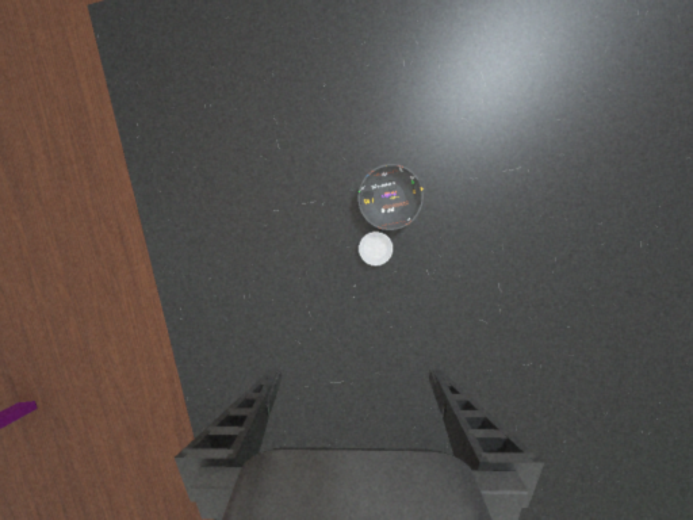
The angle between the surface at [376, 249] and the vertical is 89 deg.
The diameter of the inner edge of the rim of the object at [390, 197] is 0.096 metres.
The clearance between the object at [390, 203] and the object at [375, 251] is 0.009 metres.
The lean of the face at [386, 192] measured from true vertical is 90 deg.
